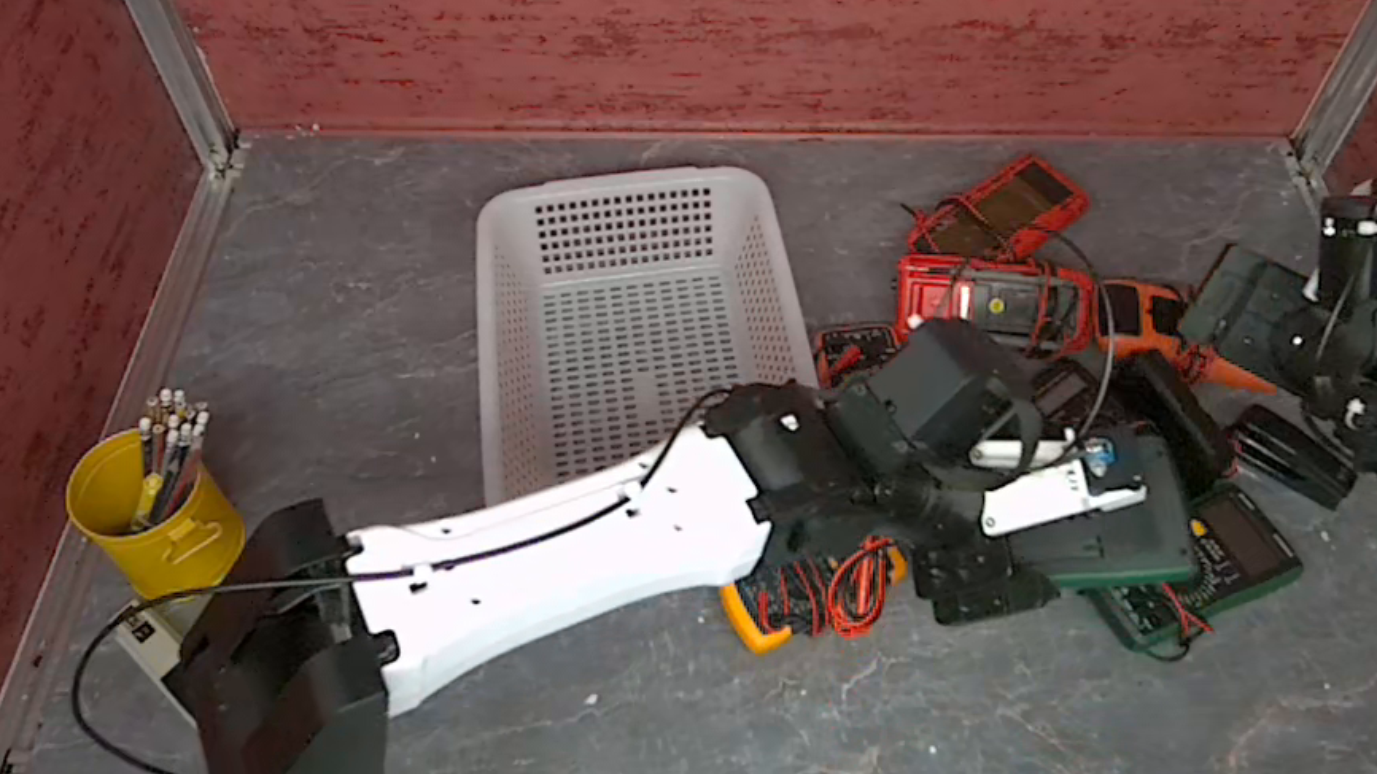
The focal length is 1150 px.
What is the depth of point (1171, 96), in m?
1.231
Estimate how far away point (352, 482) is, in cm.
97.9
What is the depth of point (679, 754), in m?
0.840
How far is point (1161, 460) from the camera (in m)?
0.718
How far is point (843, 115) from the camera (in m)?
1.251
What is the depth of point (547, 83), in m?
1.207
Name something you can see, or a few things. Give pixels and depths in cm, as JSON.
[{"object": "dark red flat multimeter", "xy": [1007, 213], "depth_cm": 113.2}]
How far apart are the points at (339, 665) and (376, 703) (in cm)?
2.1
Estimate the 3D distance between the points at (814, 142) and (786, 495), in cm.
75.3
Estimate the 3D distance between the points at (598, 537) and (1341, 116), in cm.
106.7
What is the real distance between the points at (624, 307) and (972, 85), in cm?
44.8
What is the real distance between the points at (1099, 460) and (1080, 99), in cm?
69.8
